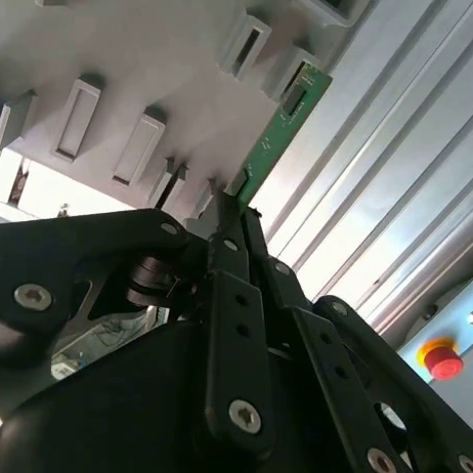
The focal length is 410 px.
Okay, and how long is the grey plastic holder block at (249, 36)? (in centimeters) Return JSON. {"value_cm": 3.4}
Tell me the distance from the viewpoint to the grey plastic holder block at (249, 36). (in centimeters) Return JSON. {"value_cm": 24.3}
